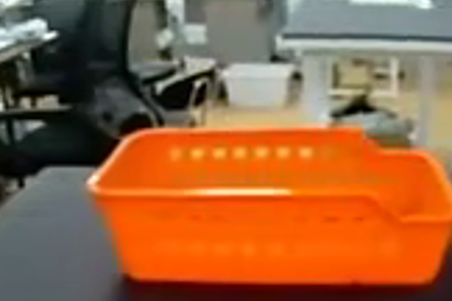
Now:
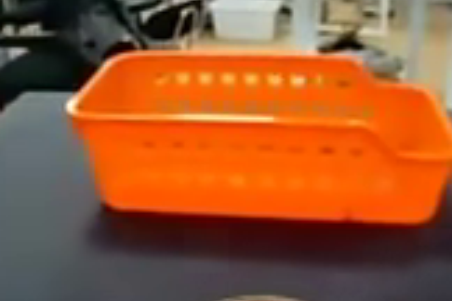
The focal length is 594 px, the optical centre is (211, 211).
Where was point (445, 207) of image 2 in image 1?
[447, 265]
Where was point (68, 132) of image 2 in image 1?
[89, 207]
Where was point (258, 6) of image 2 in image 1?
[269, 74]
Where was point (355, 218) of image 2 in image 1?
[362, 280]
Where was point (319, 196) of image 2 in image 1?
[327, 261]
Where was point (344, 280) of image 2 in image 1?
out of view
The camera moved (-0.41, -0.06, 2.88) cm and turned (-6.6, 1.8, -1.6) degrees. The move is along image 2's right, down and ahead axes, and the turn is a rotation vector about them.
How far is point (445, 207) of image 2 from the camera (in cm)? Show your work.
Match in image 1: (447, 265)
Lens distortion: too large to triangulate
Depth by eye ≈ 46.5 cm
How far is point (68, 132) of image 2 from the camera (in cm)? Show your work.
Match in image 1: (89, 207)
Lens distortion: small
With the camera's turn undone = (89, 207) rotated by (6.6, -1.8, 1.6) degrees = (69, 134)
Shift in y = 134 - 132 = 2 px, too small to triangulate
Depth by eye ≈ 60.6 cm
